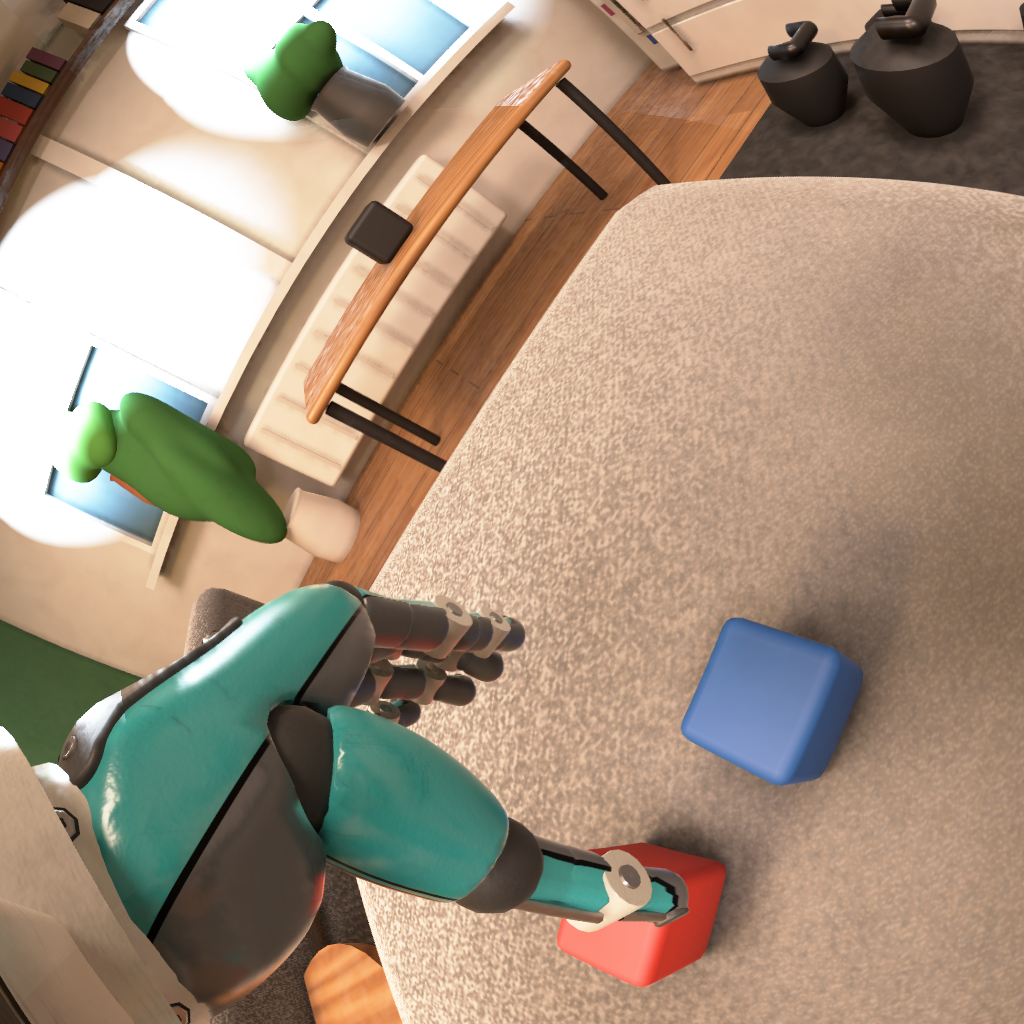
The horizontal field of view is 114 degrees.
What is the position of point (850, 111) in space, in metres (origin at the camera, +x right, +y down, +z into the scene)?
(0.951, -1.125, 0.916)

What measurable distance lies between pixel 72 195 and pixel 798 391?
9.338ft

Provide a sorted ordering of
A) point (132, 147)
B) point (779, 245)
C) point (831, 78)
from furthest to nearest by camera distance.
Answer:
1. point (132, 147)
2. point (831, 78)
3. point (779, 245)

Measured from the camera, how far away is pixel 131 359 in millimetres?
1882

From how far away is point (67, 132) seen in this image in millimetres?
1268

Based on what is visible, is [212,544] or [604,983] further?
[212,544]

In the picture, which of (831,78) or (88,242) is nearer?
(831,78)

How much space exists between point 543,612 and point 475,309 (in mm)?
2274

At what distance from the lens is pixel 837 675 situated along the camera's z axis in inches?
5.46

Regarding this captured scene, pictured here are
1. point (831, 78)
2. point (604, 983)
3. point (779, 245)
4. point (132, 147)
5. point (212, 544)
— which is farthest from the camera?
point (212, 544)

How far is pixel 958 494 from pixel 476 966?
14.32 inches

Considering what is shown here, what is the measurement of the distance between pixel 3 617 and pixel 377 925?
3478mm

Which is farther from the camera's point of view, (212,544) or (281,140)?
(212,544)

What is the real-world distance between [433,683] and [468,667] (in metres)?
0.01

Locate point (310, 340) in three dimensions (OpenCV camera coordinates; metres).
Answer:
(-0.900, -0.766, 2.103)

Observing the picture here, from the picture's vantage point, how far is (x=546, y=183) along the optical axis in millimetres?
2341

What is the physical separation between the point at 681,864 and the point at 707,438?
218 millimetres

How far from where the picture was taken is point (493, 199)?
2.29 meters

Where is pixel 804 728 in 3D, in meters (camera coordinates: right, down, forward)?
(0.093, 0.069, 0.137)

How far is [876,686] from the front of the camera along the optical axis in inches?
6.27

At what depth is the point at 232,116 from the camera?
1.62 meters

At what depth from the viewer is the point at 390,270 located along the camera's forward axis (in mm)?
1323

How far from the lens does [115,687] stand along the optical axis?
2.38 metres
